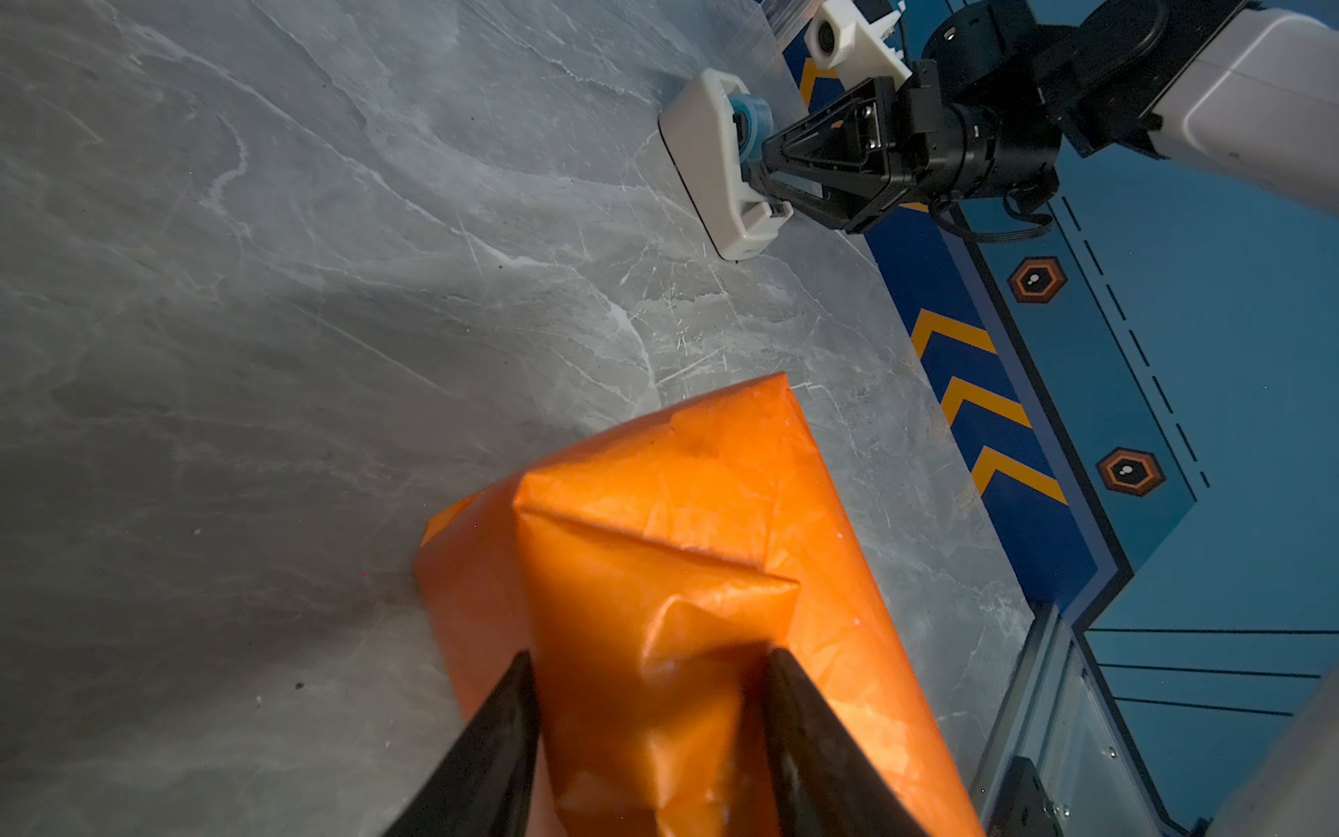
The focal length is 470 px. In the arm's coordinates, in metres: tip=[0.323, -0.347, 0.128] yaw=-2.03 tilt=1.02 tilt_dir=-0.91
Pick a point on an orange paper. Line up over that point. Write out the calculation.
Orange paper: pixel (662, 553)
Going straight down, the gripper lands at: (648, 681)
Offset right in the picture ≈ -0.010 m (as if seen from straight overhead; perspective puts the point's pixel right of the landing spot)
Offset up in the picture ≈ 0.021 m
Picture right, in the arm's axes = (cos(yaw), sin(yaw)) = (cos(-2.03), sin(-2.03)) = (-0.443, -0.896)
Picture up, in the arm's axes = (-sin(yaw), cos(yaw)) = (0.896, -0.443)
Move = offset right × picture right + offset up × picture up = -0.010 × (-0.443, -0.896) + 0.021 × (0.896, -0.443) = (0.023, 0.000) m
New position = tip + move = (0.323, -0.347) + (0.023, 0.000) = (0.346, -0.347) m
Distance to move = √(0.023² + 0.000²) = 0.023 m
Lined up to begin with (within 0.02 m)? 0.023 ≥ 0.02, so no
